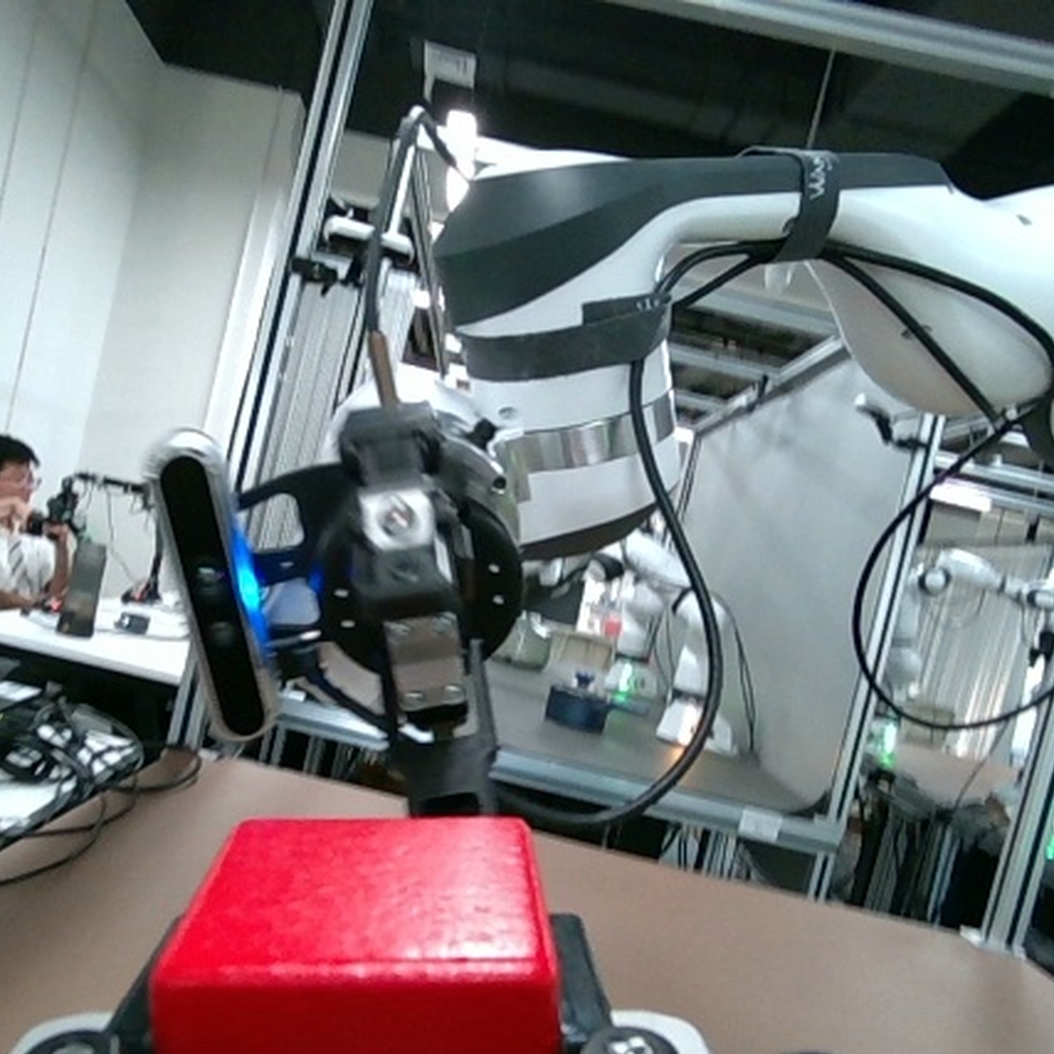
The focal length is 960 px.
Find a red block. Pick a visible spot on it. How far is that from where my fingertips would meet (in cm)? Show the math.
Where the fingertips would meet: at (374, 965), depth ~ 16.4 cm
Red block: at (359, 968), depth ~ 11.5 cm
Ahead = object depth - fingertip depth = 11.5 - 16.4 = -4.9 cm
Right of the fingertips ~ 0.1 cm
Down from the fingertips ~ -1.8 cm
Straight-line distance = sqrt(ahead**2 + right**2 + down**2) = sqrt((-4.9)**2 + 0.1**2 + (-1.8)**2) = 5.2 cm
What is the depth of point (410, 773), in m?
0.366
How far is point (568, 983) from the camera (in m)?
0.133
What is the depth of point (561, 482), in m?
0.465
